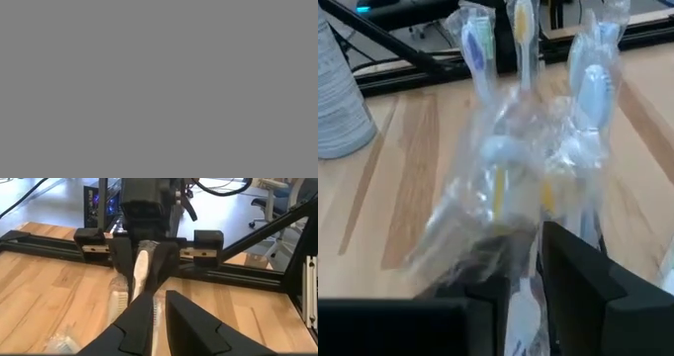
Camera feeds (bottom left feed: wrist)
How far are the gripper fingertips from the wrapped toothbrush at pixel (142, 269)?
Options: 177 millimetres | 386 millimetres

177 millimetres

